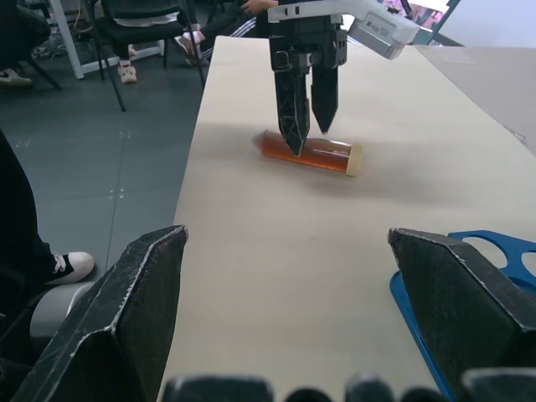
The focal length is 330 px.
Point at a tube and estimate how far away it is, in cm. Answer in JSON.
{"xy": [332, 156], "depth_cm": 30.4}
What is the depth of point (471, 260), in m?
0.069
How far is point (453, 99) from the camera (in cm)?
46.3
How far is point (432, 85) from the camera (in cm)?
49.6
